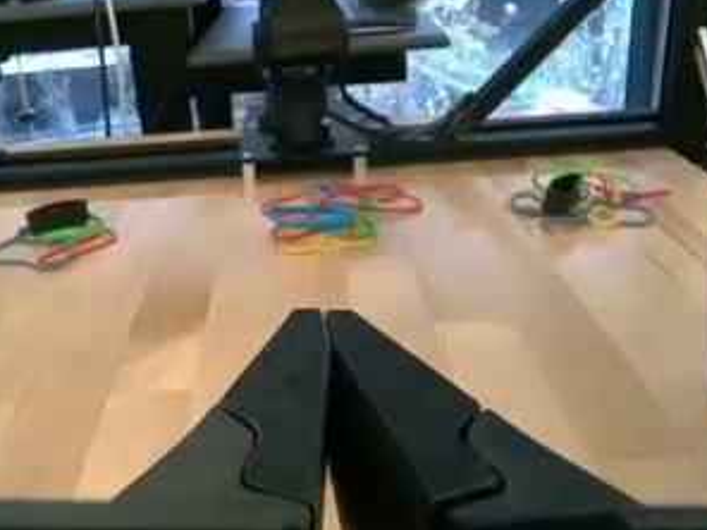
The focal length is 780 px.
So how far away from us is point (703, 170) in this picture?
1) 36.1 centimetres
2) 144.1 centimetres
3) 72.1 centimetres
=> 3
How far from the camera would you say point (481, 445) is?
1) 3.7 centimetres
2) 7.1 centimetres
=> 2
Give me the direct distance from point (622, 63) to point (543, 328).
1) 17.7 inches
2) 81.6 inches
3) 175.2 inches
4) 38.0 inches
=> 1
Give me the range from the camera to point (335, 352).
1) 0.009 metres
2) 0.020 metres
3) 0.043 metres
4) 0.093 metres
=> 4
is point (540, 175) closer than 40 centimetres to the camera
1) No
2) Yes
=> 1
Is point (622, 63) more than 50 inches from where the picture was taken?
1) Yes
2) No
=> 2
